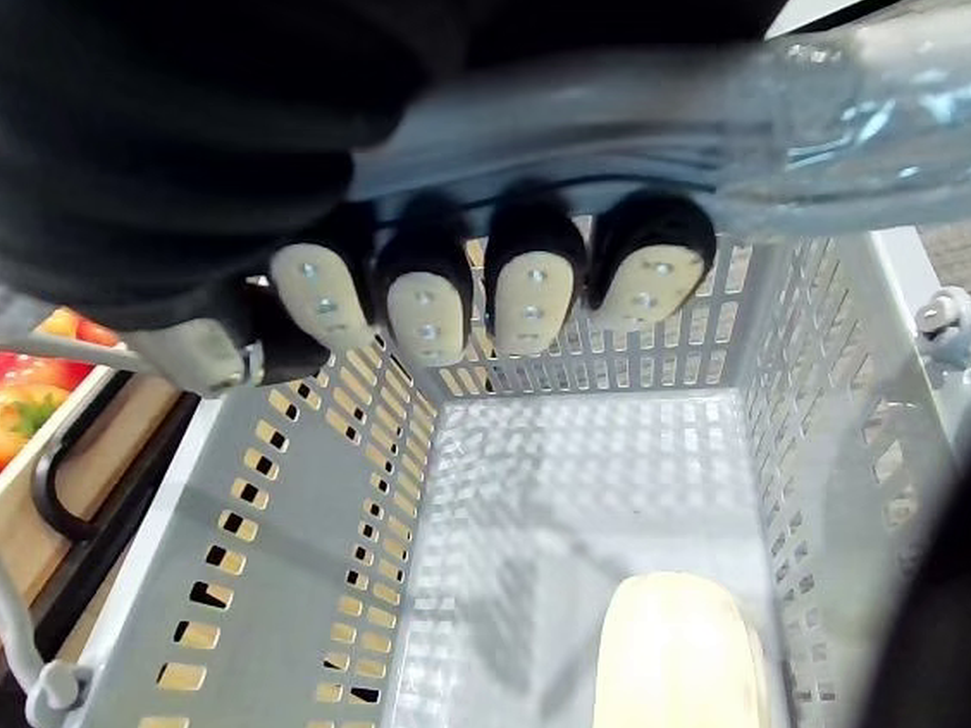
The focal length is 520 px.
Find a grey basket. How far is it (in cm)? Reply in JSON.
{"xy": [381, 553], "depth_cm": 31.5}
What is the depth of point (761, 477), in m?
0.28
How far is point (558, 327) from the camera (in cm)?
9.2
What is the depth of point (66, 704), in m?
0.14
